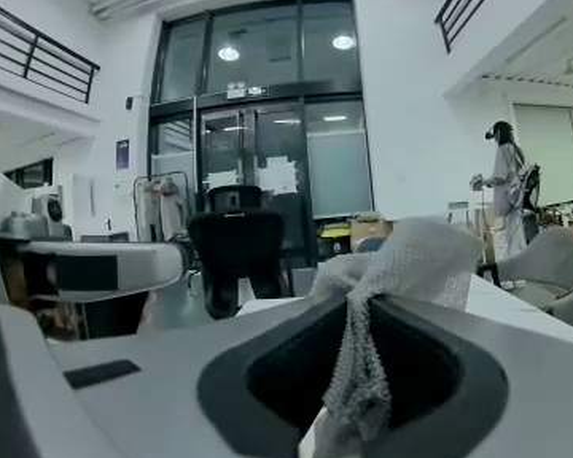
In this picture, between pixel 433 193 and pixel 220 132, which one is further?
pixel 220 132

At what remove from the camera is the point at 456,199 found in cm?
260.7

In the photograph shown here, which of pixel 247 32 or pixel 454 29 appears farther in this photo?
pixel 247 32

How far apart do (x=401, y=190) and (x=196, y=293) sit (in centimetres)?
286.9

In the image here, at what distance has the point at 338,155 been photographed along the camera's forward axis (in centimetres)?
317.5

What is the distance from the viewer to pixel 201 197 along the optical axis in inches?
141.66

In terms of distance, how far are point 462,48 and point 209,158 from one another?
3696 mm

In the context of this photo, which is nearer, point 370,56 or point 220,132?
point 370,56

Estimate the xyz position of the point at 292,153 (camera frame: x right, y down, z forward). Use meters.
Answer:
(0.048, -1.042, 3.282)

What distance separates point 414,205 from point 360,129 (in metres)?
1.326

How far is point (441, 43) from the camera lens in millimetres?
2263

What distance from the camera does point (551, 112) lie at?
1.994 metres

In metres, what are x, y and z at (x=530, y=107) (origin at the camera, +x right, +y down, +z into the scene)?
(3.689, -1.777, 2.107)

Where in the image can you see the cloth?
(384, 260)

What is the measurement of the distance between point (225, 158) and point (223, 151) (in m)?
0.098

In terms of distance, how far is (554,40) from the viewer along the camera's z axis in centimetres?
95.6

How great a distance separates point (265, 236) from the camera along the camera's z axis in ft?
4.322

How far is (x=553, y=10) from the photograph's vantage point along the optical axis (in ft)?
1.823
